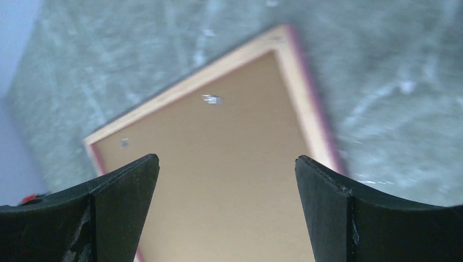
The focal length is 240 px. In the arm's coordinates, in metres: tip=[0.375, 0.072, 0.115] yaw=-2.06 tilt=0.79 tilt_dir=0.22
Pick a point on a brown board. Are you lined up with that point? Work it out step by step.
Brown board: at (225, 216)
Spot straight below the gripper: (291, 121)
Offset right in the image ≈ -0.084 m
Offset up in the image ≈ -0.145 m
Image right, in the arm's axes = (cos(yaw), sin(yaw)) = (cos(-2.06), sin(-2.06)) = (-0.470, -0.883)
Image up, in the arm's axes = (-sin(yaw), cos(yaw)) = (0.883, -0.470)
Move = offset right × image right + offset up × image up = -0.084 × (-0.470, -0.883) + (-0.145) × (0.883, -0.470) = (-0.089, 0.142) m
New position = tip + move = (0.375, 0.072) + (-0.089, 0.142) = (0.286, 0.214) m
Distance to move = √((-0.089)² + 0.142²) = 0.168 m
Lined up (within 0.02 m)? 0.168 ≥ 0.02, so no
